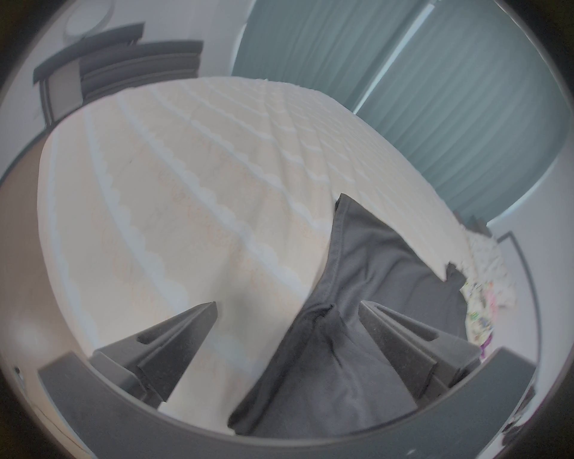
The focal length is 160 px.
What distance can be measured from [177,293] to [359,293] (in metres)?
0.17

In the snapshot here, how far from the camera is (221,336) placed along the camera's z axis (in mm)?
93

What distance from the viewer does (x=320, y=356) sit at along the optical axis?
10.3cm

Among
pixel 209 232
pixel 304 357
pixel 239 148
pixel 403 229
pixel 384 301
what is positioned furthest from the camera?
pixel 403 229

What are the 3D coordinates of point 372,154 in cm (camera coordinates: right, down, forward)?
(29.4, -25.6, 46.0)

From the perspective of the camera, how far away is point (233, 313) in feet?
0.34

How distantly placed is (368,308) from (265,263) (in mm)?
89

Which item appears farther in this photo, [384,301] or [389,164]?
[389,164]

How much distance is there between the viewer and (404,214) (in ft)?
1.06

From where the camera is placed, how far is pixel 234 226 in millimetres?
140

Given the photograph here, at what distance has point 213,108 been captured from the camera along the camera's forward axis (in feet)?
0.79

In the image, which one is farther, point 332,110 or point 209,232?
point 332,110

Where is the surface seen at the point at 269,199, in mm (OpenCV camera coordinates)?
(-19, -34, 172)

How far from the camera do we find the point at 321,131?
0.36 meters

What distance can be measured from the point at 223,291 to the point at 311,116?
51.4cm

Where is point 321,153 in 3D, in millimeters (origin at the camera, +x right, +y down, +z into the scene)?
(68, -148, 279)

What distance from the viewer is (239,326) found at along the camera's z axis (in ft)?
0.33

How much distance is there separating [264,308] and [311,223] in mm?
106

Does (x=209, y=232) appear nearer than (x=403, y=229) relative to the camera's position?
Yes

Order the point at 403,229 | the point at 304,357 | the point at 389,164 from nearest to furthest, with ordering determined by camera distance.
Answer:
the point at 304,357 → the point at 403,229 → the point at 389,164

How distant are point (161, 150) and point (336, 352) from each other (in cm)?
28.8

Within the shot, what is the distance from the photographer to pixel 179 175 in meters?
0.14

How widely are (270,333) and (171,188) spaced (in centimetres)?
16.1
